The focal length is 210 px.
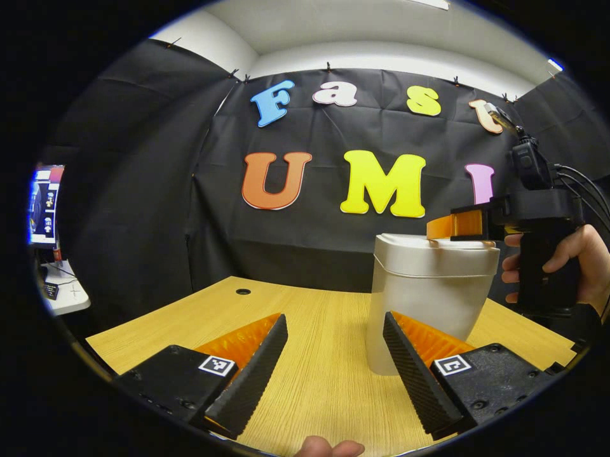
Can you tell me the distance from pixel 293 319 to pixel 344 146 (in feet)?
2.411

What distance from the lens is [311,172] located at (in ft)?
2.573

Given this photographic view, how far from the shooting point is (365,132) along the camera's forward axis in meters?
0.740

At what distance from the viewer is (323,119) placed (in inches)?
30.99

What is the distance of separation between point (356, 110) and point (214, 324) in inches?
40.30

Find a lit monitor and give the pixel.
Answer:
(41, 206)

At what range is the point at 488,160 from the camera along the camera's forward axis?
23.14 inches

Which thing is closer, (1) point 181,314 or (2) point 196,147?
(1) point 181,314

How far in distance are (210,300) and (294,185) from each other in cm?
57.0

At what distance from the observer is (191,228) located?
80.7cm

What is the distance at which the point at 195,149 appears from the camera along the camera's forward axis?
2.547 ft

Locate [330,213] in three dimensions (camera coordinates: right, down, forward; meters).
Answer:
(0.096, -0.064, 0.761)

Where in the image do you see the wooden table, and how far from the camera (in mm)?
[317,374], 272 mm

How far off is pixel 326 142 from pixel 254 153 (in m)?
0.318

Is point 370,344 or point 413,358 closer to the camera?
point 413,358

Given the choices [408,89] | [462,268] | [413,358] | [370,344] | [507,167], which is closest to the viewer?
[413,358]

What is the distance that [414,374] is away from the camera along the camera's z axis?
0.207ft

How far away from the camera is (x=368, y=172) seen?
740 millimetres

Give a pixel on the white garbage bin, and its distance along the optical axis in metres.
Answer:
[427,298], 0.213 metres

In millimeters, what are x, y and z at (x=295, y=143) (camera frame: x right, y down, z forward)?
(-52, -415, 812)
